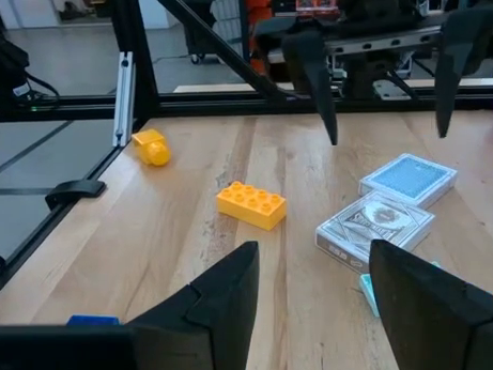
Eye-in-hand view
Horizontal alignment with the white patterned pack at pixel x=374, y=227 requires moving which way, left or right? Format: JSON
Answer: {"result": "right"}
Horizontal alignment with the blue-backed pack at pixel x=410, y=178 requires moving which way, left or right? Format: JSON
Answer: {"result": "right"}
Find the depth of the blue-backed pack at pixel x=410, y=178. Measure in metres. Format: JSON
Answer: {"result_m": 0.365}
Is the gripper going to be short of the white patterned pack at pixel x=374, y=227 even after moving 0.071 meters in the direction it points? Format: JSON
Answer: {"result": true}
